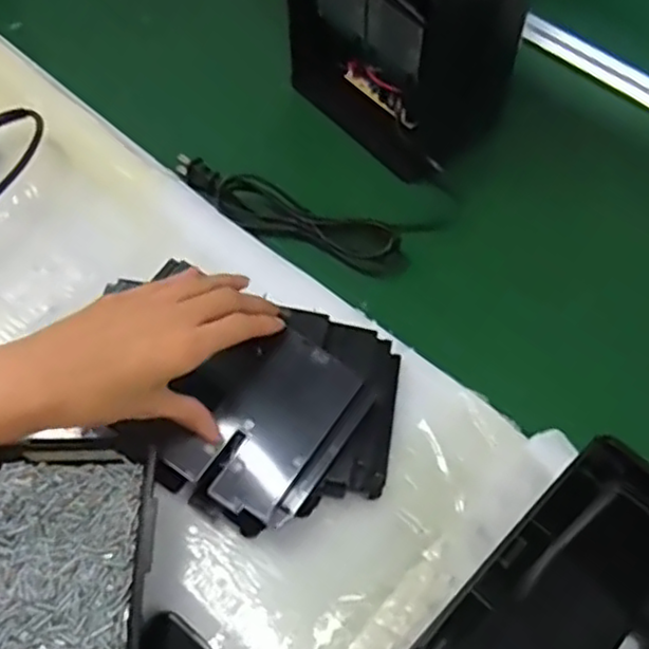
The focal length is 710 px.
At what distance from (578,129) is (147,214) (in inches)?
16.82

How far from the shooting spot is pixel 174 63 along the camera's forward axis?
837 millimetres

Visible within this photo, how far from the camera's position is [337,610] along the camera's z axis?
1.510 feet

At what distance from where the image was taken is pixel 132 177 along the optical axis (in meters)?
0.692

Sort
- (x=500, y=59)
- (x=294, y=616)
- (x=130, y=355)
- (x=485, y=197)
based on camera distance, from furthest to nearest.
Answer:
(x=485, y=197) → (x=500, y=59) → (x=294, y=616) → (x=130, y=355)

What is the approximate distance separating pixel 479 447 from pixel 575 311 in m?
0.286

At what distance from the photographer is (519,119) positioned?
0.709 meters

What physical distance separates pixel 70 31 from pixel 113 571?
64.6 centimetres

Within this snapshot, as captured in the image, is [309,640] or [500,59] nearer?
[309,640]

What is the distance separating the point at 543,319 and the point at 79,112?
526mm

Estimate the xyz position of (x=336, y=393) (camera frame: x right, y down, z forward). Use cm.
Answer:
(0.9, 4.9, 49.5)

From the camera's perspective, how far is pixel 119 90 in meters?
0.837

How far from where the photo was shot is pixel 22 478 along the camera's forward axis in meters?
0.466

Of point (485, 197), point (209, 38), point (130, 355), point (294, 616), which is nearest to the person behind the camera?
point (130, 355)

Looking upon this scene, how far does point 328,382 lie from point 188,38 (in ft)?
1.709

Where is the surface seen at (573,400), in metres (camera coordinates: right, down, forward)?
(0.263, 0.081, 0.737)

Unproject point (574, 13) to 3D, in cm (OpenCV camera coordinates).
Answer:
(39.0, -48.2, 111.7)

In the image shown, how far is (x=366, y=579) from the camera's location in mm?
471

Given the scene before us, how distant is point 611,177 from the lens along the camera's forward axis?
0.715 metres

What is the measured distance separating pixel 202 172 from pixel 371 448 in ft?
1.119

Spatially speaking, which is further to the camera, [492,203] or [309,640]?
[492,203]

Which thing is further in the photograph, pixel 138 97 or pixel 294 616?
pixel 138 97

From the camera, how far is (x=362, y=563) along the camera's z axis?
1.571ft
